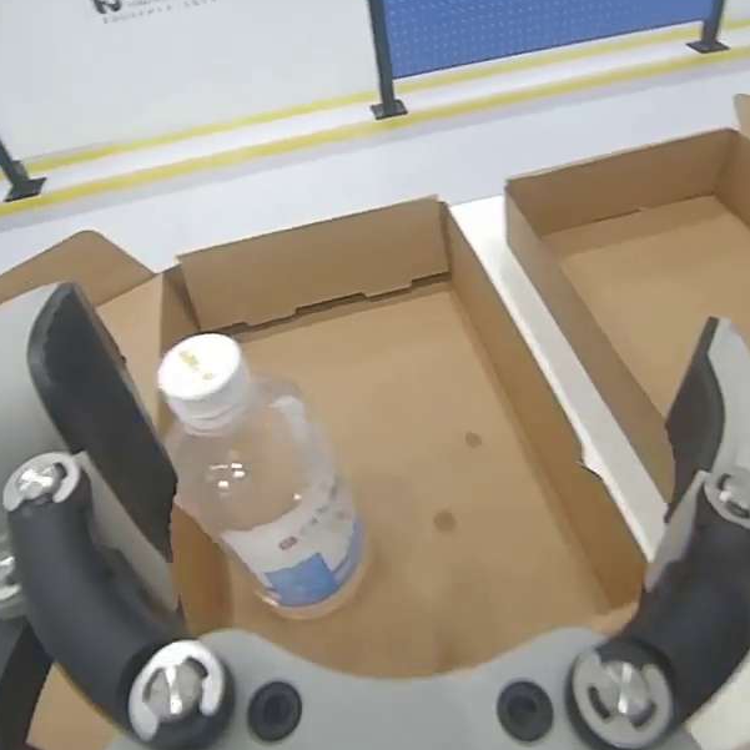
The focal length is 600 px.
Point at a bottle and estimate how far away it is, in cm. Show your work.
Pixel: (253, 462)
Endpoints: (187, 510), (324, 441)
Span in the image = √((324 - 187)² + (510 - 441)²) = 153 px
Actual span ≈ 6.0 cm
Distance from the camera = focal length × actual span / span in the image = 600 × 6.0 / 153 = 23.5 cm
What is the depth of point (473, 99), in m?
2.430
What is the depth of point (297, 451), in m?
0.239
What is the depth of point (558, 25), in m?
2.469
